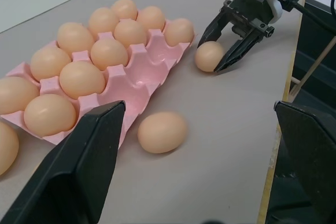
The stray egg at column 163, row 131 is approximately 47 millimetres in width.
In camera coordinates, the stray egg at column 163, row 131 has a depth of 197 millimetres.
